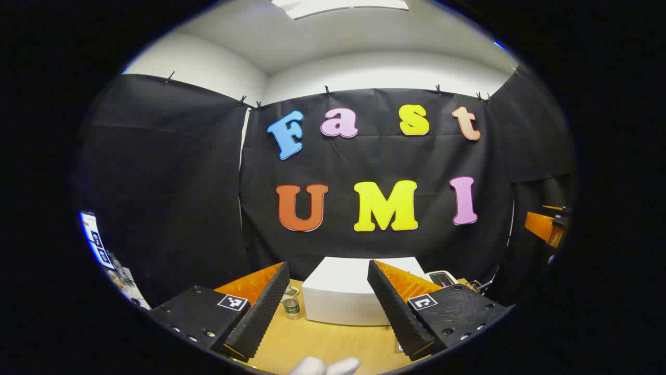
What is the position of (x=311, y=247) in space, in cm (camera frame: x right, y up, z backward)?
(-10.9, -35.2, -83.9)

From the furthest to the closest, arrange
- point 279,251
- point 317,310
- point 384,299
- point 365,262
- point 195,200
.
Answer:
point 279,251, point 195,200, point 365,262, point 317,310, point 384,299

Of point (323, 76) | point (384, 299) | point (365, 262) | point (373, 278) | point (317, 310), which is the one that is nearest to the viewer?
point (384, 299)

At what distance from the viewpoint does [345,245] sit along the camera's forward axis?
0.815m

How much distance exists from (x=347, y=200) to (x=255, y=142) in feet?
2.337

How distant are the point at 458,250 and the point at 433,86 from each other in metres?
1.236

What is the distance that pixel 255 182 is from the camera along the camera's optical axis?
3.012 ft

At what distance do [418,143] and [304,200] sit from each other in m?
0.728

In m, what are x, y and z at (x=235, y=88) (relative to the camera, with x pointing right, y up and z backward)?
(-0.910, 1.089, -1.102)

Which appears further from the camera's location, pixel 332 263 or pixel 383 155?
pixel 383 155

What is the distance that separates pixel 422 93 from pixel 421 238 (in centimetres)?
103.0

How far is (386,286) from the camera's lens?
93 mm

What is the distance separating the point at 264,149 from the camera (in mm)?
950

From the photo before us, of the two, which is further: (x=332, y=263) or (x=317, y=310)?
(x=332, y=263)

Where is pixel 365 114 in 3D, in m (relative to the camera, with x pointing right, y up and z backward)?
(0.200, 0.507, -0.880)

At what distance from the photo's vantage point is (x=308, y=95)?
96.9 cm

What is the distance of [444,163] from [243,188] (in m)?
1.175

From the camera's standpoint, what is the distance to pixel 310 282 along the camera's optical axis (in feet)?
1.416

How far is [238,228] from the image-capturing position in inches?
33.62

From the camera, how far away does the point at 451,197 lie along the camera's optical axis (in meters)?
0.719

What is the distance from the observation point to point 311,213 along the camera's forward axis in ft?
2.851

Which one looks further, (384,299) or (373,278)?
(373,278)

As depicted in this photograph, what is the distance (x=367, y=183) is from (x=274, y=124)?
707mm
